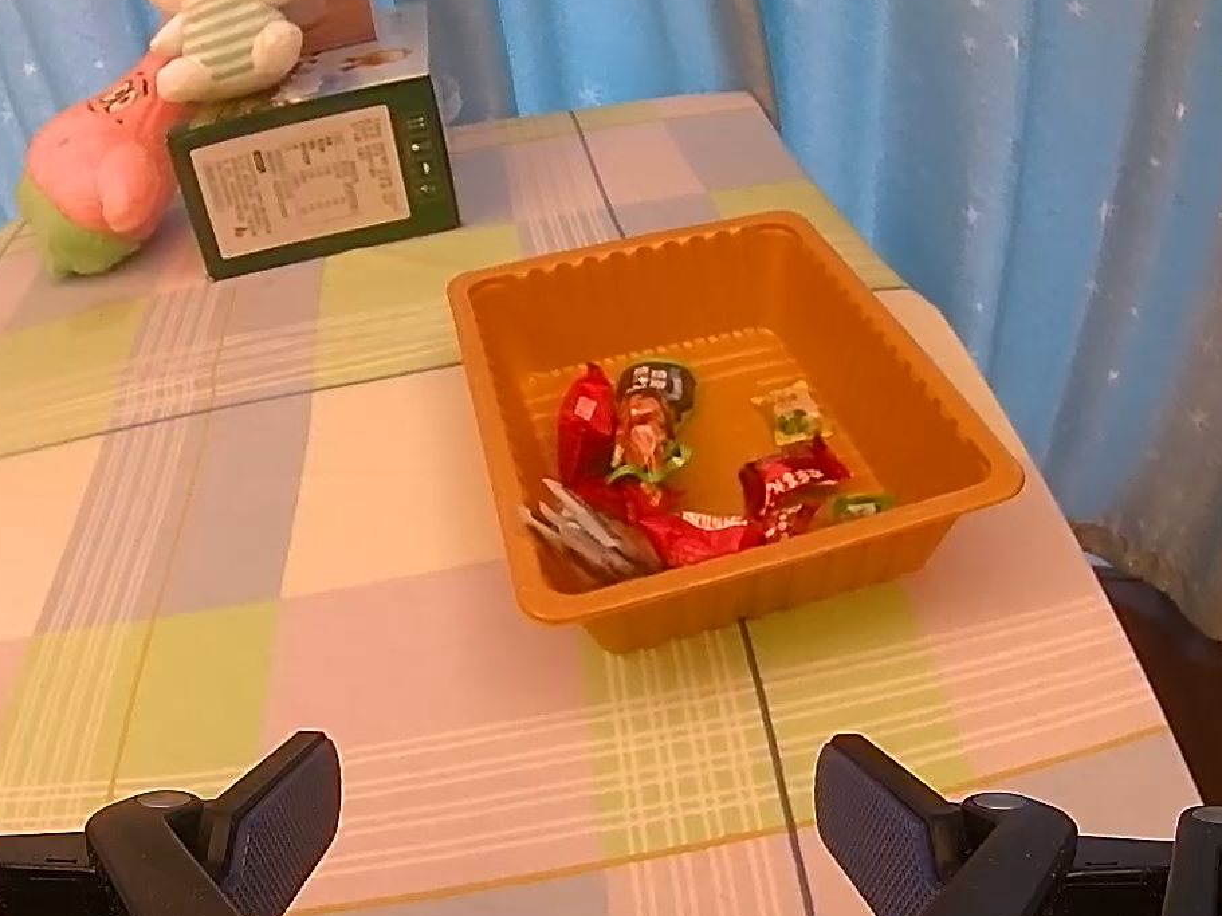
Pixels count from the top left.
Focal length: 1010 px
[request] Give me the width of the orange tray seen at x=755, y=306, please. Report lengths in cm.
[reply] 21.3 cm.
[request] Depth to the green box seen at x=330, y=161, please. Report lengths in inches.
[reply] 27.1 in.
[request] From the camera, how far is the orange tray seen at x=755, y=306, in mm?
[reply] 591 mm.
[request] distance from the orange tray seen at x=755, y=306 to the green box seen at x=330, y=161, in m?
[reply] 0.329 m.
